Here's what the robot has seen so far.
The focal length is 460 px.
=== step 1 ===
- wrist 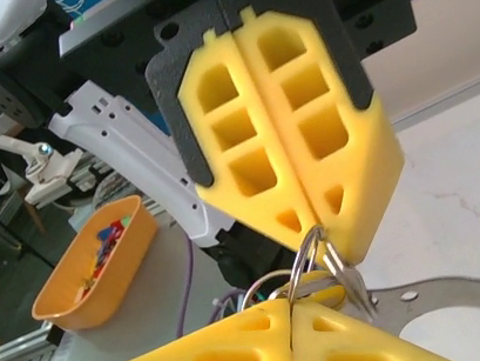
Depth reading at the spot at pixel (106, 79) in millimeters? It's 147 mm away.
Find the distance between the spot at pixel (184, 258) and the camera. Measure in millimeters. Somewhere near 768 mm.
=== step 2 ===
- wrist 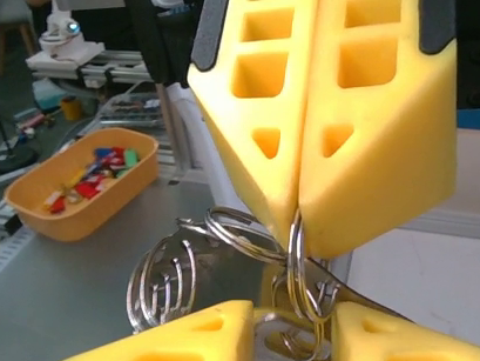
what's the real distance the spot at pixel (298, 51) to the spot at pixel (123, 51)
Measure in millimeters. ~1385 mm
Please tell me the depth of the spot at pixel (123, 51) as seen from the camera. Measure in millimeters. Looks like 1373 mm.
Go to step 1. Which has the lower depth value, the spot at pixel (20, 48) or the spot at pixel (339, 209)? The spot at pixel (339, 209), by the look of it.
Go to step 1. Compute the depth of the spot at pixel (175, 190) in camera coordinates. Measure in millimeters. The camera is 457 mm from the spot at pixel (175, 190).
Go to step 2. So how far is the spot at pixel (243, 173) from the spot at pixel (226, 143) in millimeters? Just about 6 mm.
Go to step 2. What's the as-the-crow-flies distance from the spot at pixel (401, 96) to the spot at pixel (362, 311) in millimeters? approx 40 mm
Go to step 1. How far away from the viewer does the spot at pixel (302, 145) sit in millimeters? Around 108 mm.
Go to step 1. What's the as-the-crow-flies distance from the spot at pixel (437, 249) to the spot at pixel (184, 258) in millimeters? 417 mm or so.
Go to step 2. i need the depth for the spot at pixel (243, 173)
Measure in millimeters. 79 mm or so.
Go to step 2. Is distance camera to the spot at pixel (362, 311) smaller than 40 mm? No
